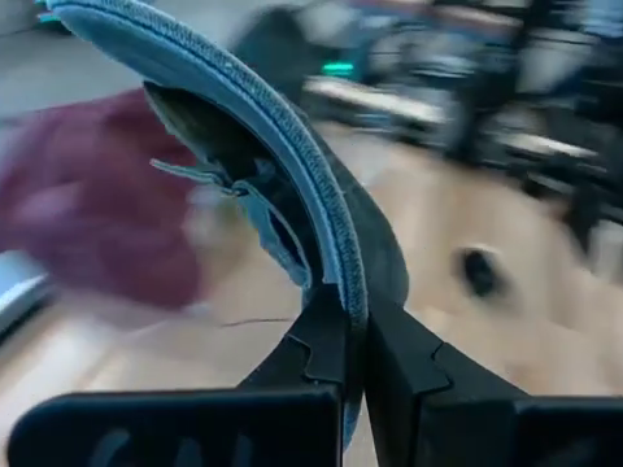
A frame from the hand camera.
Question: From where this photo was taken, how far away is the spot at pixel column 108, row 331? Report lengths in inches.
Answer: 17.4 in

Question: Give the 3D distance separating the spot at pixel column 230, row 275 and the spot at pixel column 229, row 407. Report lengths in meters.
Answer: 0.492 m

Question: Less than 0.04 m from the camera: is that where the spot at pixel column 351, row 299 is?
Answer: Nope

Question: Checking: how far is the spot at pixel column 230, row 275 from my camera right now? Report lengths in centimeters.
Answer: 51.6 cm

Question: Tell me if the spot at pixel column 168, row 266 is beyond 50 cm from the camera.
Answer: Nope

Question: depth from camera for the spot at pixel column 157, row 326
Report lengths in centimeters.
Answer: 45.1 cm

